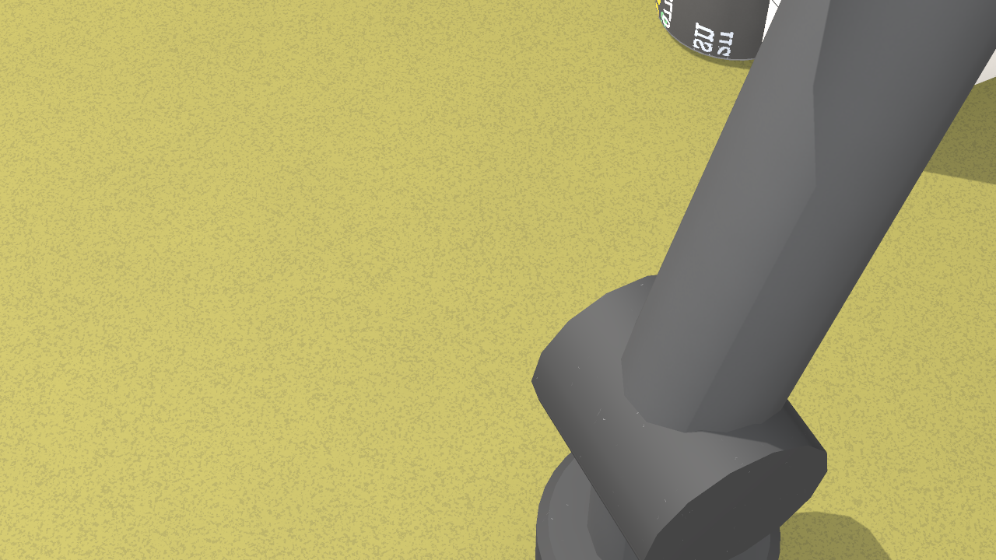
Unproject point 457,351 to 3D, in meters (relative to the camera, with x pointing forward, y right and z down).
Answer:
(0.614, -0.016, 0.029)

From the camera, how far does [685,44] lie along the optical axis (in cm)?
70.9

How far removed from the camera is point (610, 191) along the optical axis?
66.3 cm

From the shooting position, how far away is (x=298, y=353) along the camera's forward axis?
0.614 metres

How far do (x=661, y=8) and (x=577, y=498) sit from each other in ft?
0.908

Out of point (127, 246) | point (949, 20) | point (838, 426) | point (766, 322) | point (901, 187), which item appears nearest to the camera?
point (949, 20)

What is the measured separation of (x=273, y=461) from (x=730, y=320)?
24.1cm

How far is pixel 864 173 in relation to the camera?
362 mm

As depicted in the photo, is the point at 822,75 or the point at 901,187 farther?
the point at 901,187

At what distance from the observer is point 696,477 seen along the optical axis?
0.432m

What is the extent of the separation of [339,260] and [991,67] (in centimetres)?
31.1

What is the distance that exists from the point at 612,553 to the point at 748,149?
0.605ft

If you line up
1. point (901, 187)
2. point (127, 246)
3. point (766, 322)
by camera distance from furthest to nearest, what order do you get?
point (127, 246) → point (766, 322) → point (901, 187)

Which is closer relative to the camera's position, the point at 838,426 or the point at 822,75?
the point at 822,75

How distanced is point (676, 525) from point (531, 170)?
0.863 ft

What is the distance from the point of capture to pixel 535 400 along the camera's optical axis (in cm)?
60.0

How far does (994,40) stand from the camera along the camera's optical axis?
0.344m

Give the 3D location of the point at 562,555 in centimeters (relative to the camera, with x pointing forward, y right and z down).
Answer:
(52.2, 2.2, 9.5)

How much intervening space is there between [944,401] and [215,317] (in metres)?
0.296

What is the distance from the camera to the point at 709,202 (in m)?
0.396

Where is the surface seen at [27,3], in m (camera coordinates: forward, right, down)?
(0.734, -0.228, -0.134)

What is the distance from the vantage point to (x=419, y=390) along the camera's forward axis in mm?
603
